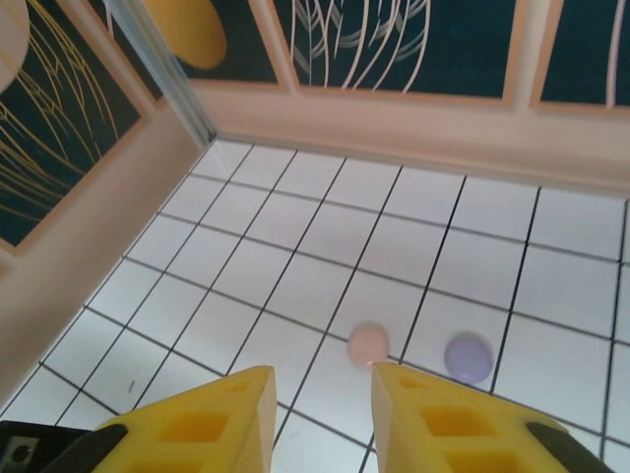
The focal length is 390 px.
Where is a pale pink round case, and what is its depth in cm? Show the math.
Pixel: (369, 343)
Edge pixels: (347, 344), (389, 344)
Span in the image = 389 - 347 = 42 px
Real span ≈ 4.9 cm
Distance from the camera = focal length * real span / span in the image = 390 * 4.9 / 42 = 45.5 cm
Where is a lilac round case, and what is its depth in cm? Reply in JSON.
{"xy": [467, 358], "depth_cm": 43.4}
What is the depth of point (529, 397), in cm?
39.8
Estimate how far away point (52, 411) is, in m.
0.537
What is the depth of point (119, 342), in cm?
57.4
